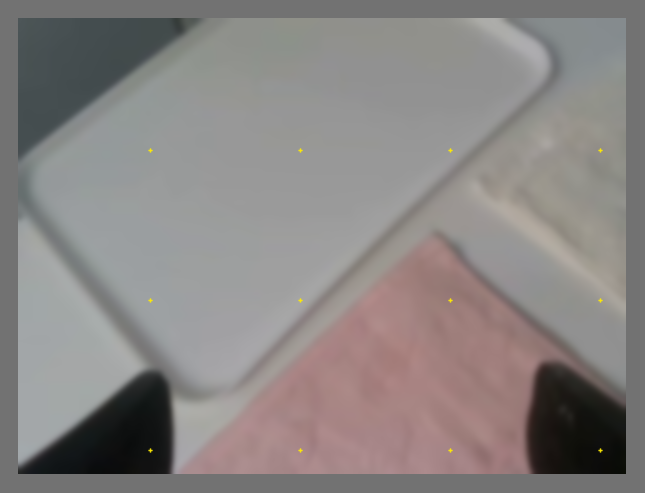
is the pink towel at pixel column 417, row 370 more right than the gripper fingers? yep
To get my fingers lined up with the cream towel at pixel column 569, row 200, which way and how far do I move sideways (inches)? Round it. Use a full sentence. Measured sideways from the fingers, the position of the cream towel at pixel column 569, row 200 is 6 inches right.
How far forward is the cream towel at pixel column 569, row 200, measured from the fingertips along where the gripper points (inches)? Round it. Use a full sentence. The axial distance from the jaws to the cream towel at pixel column 569, row 200 is 11 inches.
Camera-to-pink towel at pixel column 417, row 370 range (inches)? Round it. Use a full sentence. The distance between the camera and the pink towel at pixel column 417, row 370 comes out to 14 inches.
